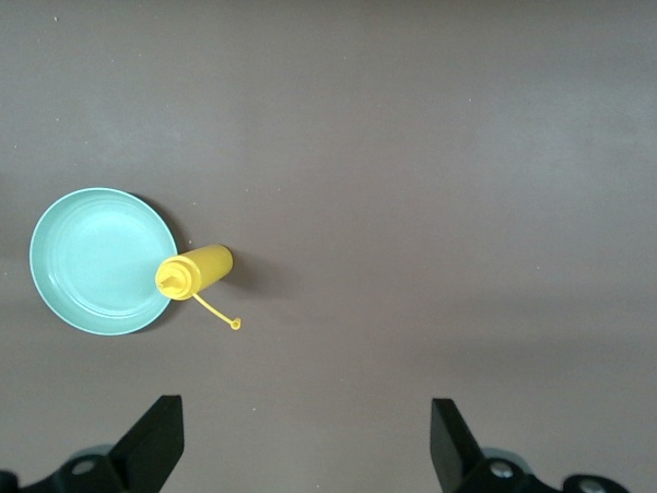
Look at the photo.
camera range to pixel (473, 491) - 9.4 cm
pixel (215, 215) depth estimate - 57.8 cm
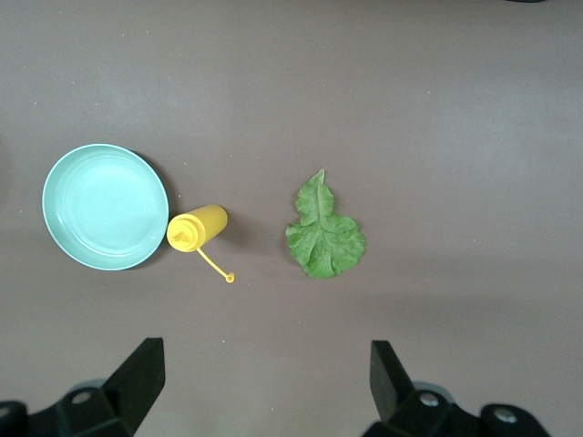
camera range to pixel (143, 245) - 56.3 cm
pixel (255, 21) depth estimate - 52.0 cm
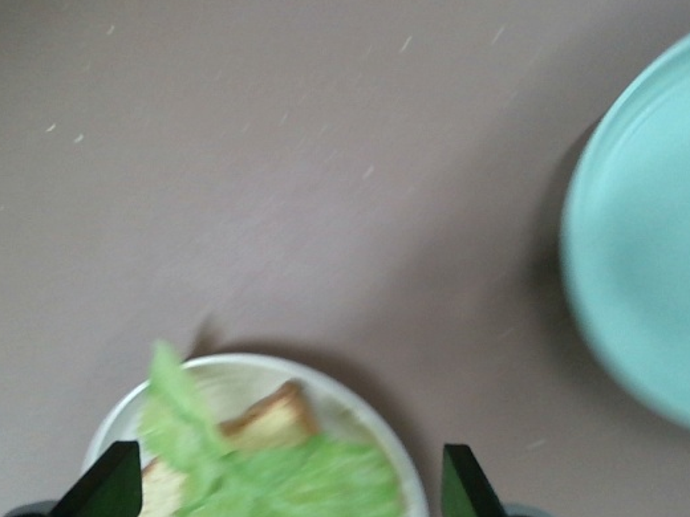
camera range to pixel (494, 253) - 27.7 cm
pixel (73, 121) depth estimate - 30.3 cm
